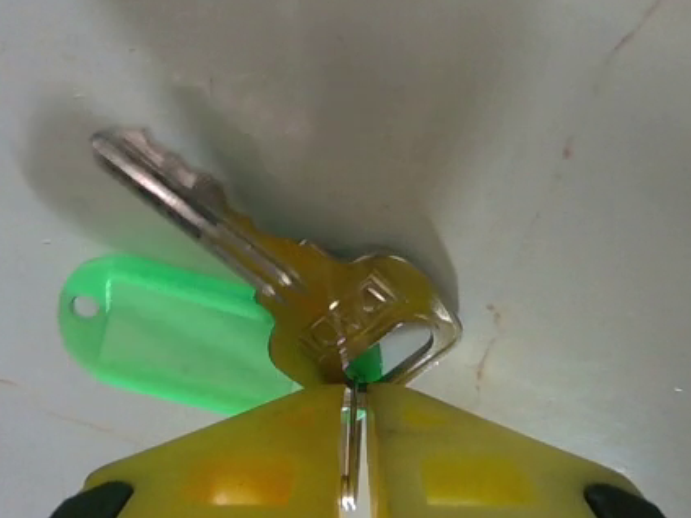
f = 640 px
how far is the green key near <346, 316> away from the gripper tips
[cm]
1.9 cm away.
